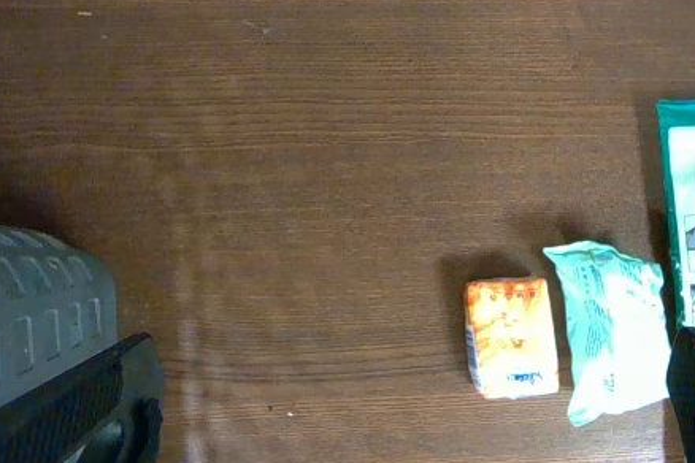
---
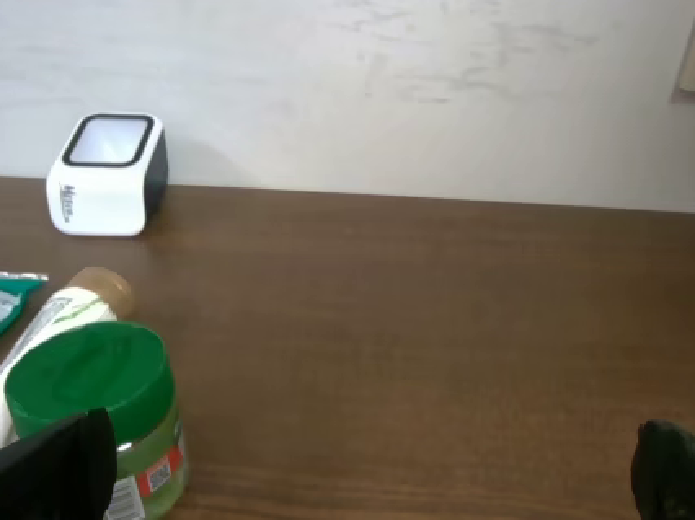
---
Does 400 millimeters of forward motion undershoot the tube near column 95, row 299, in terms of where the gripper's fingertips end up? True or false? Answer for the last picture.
false
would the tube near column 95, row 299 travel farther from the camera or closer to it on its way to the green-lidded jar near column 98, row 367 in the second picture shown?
closer
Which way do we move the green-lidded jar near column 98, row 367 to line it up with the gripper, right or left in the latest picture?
right
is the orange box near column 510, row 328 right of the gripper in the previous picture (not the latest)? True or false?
true
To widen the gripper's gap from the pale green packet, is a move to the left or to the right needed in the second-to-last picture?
left
